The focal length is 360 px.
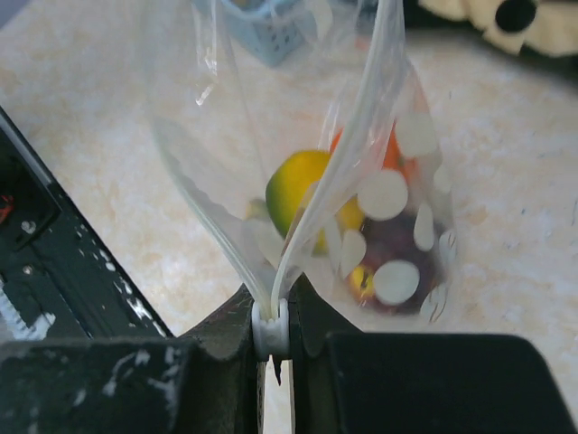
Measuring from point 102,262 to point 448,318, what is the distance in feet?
1.140

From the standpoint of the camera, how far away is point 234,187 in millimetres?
365

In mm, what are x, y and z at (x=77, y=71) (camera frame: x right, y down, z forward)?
(-285, -199, 471)

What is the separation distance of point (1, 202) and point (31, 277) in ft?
0.339

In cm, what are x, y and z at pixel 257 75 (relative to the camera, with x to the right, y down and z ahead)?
(-3.5, -16.5, 40.4)

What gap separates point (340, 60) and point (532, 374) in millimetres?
394

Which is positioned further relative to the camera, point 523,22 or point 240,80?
point 240,80

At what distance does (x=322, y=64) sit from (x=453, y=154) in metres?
0.169

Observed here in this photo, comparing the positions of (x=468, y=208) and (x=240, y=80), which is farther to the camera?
(x=240, y=80)

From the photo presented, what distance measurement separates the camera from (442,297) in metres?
0.298

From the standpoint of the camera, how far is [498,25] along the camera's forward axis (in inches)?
11.98

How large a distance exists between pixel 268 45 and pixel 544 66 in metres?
0.272

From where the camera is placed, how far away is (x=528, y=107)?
1.082 feet

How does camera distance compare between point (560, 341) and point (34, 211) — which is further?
point (34, 211)

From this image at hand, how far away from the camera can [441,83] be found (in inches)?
13.97

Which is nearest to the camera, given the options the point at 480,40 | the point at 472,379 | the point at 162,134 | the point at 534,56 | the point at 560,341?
the point at 472,379

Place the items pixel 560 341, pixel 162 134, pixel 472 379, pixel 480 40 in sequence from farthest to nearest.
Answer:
pixel 162 134
pixel 480 40
pixel 560 341
pixel 472 379

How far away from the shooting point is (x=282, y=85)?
394mm

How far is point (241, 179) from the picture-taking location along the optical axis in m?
0.366

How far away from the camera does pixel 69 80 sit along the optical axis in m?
0.470

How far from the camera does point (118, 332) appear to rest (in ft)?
1.152

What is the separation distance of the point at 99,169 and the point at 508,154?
437 millimetres

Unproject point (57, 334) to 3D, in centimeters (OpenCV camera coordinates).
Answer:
(-24.0, 11.8, 36.3)
